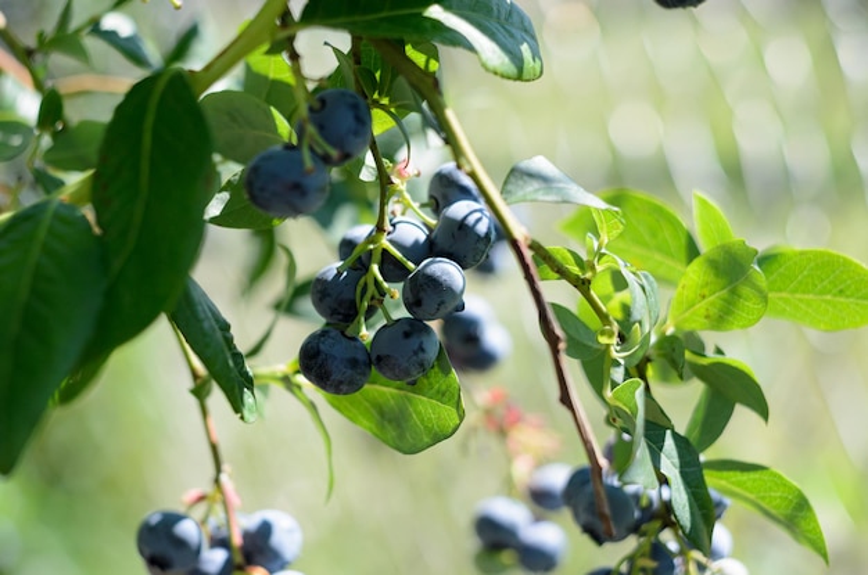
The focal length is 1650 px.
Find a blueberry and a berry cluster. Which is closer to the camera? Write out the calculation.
Blueberry: pixel (286, 182), depth ≈ 28.7 cm
Berry cluster: pixel (420, 294), depth ≈ 32.6 cm
Compare the depths: 28.7 < 32.6
Closer: blueberry
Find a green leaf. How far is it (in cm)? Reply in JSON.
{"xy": [151, 202], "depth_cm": 27.4}
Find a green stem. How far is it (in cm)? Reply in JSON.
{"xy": [519, 251], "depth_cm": 30.2}
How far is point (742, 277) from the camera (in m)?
0.358
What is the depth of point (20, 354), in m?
0.262
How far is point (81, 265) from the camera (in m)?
0.271
